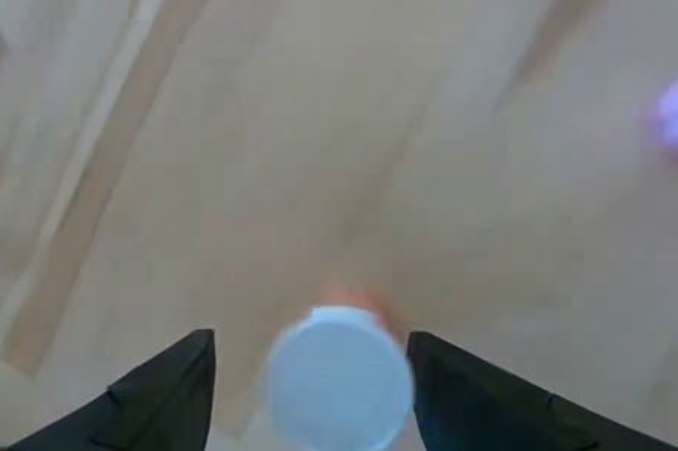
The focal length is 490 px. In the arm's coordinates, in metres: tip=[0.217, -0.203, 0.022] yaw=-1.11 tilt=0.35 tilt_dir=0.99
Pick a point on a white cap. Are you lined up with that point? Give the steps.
White cap: pixel (340, 387)
Spot straight below the gripper: (320, 355)
Error right in the picture ≈ 0.005 m
Error up in the picture ≈ -0.001 m
Picture right, in the arm's axes = (cos(yaw), sin(yaw)) = (cos(-1.11), sin(-1.11)) = (0.445, -0.896)
Picture up, in the arm's axes = (-sin(yaw), cos(yaw)) = (0.896, 0.445)
Move = error right * picture right + error up * picture up = 0.005 * (0.445, -0.896) + (-0.001) * (0.896, 0.445) = (0.001, -0.005) m
New position = tip + move = (0.217, -0.203) + (0.001, -0.005) = (0.218, -0.208) m
Length of the move = sqrt(0.001^2 + (-0.005)^2) = 0.005 m
Lined up (within 0.02 m)? 0.005 < 0.02, so yes
